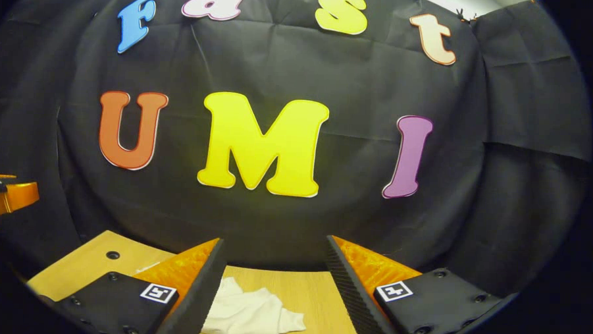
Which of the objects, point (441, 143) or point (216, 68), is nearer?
point (216, 68)

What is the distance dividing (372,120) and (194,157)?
0.579 metres

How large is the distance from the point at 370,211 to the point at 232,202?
1.531 ft

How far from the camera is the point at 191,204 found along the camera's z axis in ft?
2.029

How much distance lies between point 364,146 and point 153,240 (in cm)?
86.2

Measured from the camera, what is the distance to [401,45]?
60.0cm

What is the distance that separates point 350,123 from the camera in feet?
2.048

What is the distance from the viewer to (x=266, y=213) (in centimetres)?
65.1

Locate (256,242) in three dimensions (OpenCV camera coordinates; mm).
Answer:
(-131, 296, 672)

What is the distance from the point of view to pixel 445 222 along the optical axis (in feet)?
2.366

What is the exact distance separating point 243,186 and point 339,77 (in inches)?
19.33

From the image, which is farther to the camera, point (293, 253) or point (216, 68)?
point (293, 253)

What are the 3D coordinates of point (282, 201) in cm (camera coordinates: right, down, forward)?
(-4.4, 12.4, 64.8)

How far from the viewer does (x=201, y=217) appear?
632mm

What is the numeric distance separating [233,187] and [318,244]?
36.9 cm

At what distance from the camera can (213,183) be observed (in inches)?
24.16

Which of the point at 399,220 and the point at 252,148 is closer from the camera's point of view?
the point at 252,148

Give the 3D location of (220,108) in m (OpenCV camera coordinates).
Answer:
(-0.225, -0.196, 0.574)

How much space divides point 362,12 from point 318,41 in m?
0.275

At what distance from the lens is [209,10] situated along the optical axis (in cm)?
50.1

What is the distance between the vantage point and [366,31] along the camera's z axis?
58.8cm
